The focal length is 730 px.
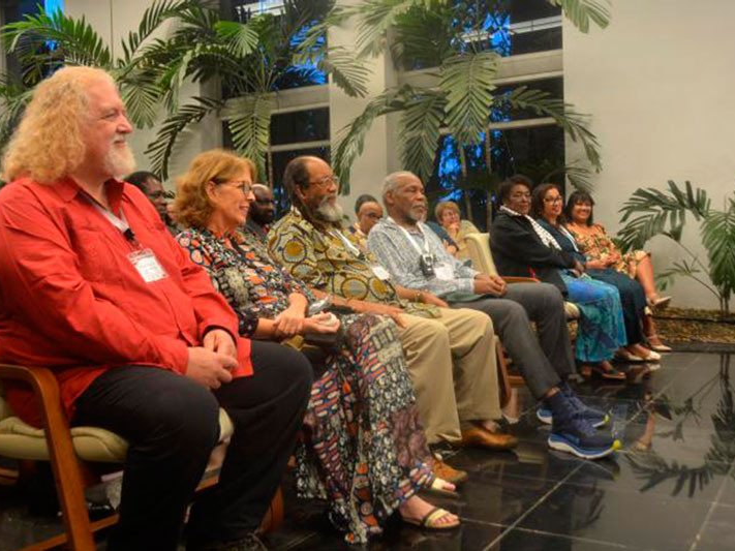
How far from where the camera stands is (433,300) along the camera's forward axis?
10.8 ft

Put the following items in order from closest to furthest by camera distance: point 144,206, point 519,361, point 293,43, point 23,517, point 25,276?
1. point 25,276
2. point 144,206
3. point 23,517
4. point 519,361
5. point 293,43

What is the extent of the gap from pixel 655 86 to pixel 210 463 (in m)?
5.98

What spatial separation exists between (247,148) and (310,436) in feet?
17.5

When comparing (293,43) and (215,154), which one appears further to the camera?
(293,43)

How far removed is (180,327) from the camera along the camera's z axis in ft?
6.39

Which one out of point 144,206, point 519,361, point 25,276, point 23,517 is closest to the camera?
point 25,276

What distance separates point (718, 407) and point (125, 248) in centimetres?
325

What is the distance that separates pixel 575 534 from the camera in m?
2.22

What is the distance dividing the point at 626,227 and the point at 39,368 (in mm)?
5441

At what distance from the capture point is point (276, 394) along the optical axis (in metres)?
2.03

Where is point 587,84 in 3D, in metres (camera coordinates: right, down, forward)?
(2.16, -1.87, 7.13)

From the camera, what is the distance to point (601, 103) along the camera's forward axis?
7.07 m

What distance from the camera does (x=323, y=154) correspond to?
8736 mm

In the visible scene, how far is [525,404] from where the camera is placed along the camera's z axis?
411 cm

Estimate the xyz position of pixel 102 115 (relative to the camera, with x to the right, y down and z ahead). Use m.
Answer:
(-0.71, -0.43, 1.96)

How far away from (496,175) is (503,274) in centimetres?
248

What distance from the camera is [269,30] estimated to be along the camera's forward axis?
7.36 meters

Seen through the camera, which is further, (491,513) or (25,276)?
(491,513)

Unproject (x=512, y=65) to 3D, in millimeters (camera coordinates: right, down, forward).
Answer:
(1536, -2227, 7717)

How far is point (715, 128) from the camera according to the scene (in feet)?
21.8

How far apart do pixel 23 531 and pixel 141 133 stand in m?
7.64

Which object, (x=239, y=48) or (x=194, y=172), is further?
(x=239, y=48)
